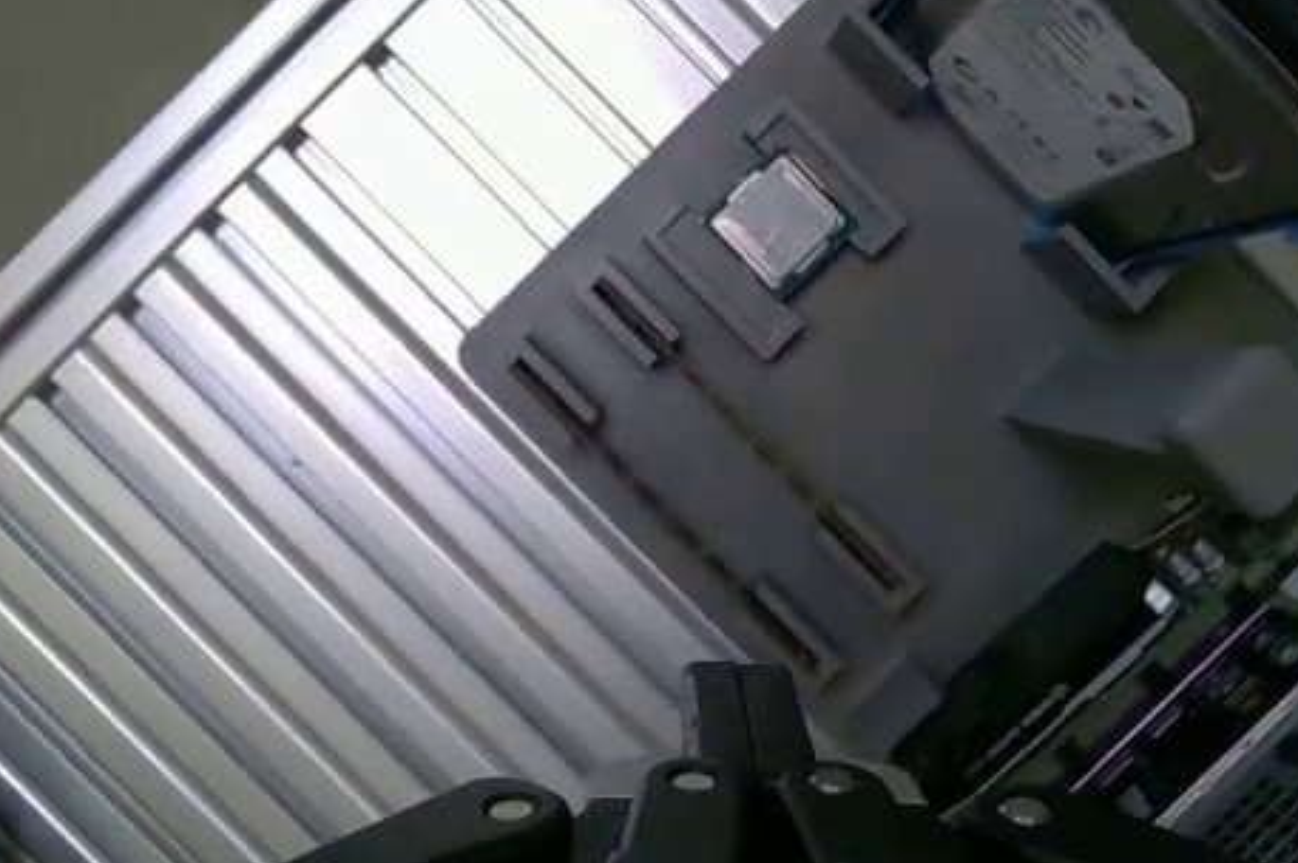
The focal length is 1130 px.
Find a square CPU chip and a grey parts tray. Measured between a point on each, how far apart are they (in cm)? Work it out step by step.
Square CPU chip: at (779, 220), depth ≈ 35.8 cm
Grey parts tray: at (773, 356), depth ≈ 37.0 cm
Gap in the image plane ≈ 4.3 cm
Depth gap = 37.0 − 35.8 = 1.2 cm
Total distance = √(gap in the image plane² + depth gap²) = √(4.3² + 1.2²) = 4.5 cm
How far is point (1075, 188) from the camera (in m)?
0.330
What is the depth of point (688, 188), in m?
0.365
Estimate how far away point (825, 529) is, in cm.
35.4
